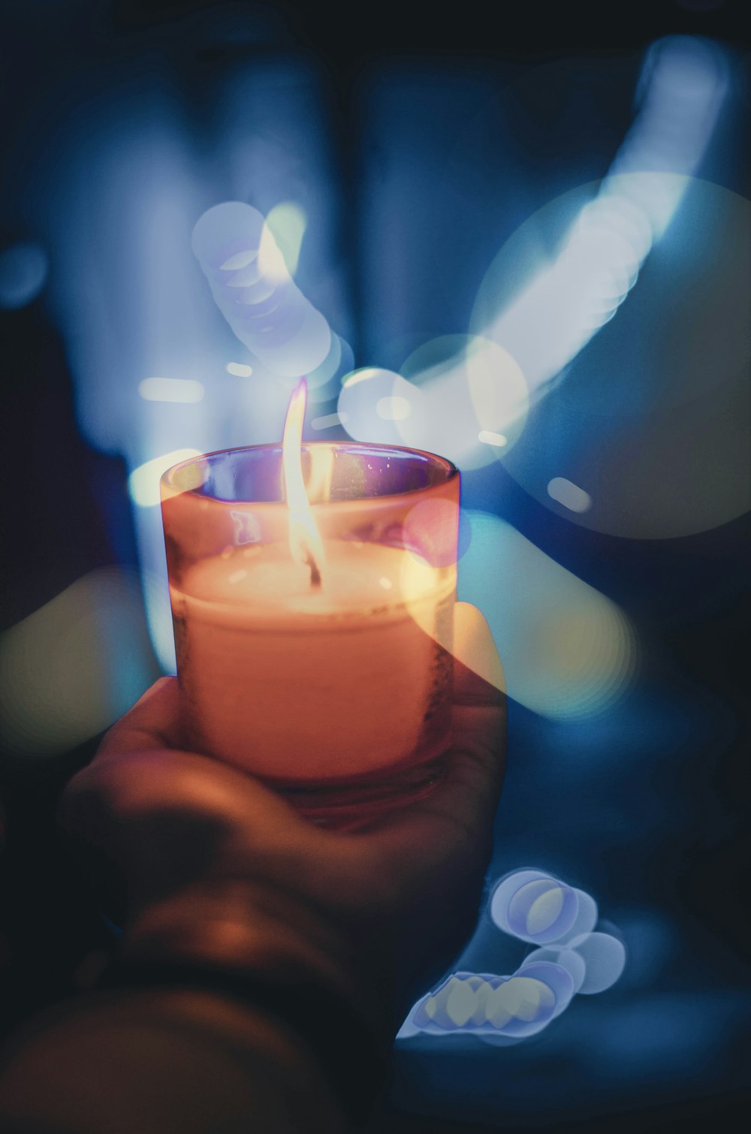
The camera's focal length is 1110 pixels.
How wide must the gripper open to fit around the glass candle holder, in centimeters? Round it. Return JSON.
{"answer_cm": 7}

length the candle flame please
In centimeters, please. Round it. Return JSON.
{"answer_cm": 5}

